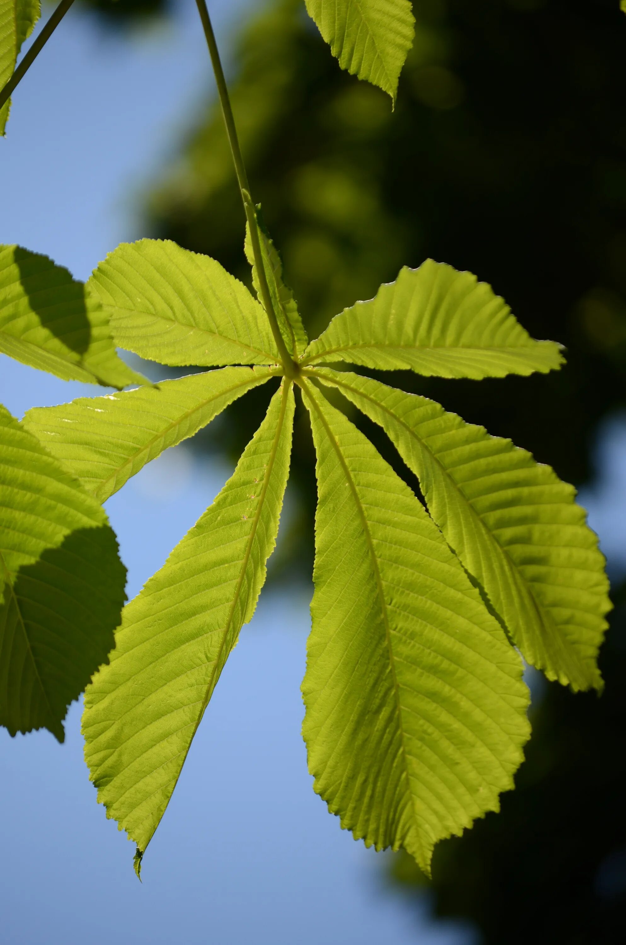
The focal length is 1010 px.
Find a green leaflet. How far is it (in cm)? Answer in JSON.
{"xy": [401, 661], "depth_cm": 34.2}
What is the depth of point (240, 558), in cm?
35.2
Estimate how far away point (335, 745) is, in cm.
34.1
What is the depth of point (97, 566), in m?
0.284
